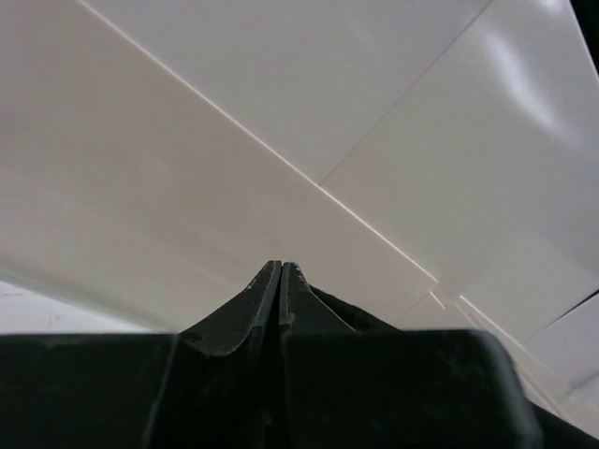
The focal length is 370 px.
<question>Find the real distance, not the image one, between the point at [561, 267] and the point at [396, 118]. Measure in centimetres.</question>
<answer>About 84.1cm</answer>
<question>Depth estimate for the point at [53, 216], please. Measure in centimetres.</question>
<answer>About 72.5cm</answer>
<question>Of the point at [396, 118] and the point at [46, 78], which one is farther from the camera?</question>
<answer>The point at [396, 118]</answer>
<question>What's the depth of the point at [209, 31] in this frame? Measure in centimetres.</question>
<answer>About 62.1cm</answer>
<question>Need depth of the point at [166, 81] from the camera. Measure in centimetres.</question>
<answer>About 64.5cm</answer>
<question>Judging by depth only, is the point at [48, 176] nearer to the viewer than the point at [561, 267]?</question>
<answer>Yes</answer>
<question>Measure the point at [166, 81] to the point at [53, 216], straight line. Measure in centimetres.</question>
<answer>About 35.6cm</answer>
